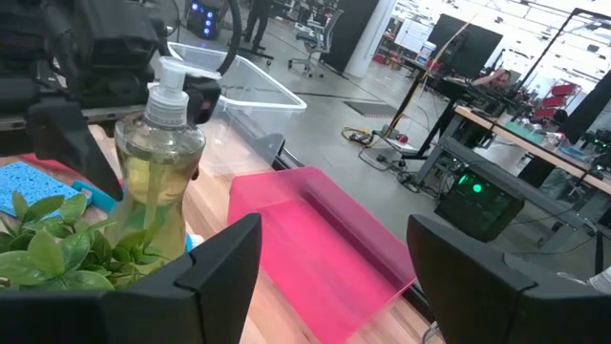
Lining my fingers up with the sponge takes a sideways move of 35 centimeters left.
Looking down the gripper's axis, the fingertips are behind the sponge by 25 centimeters.
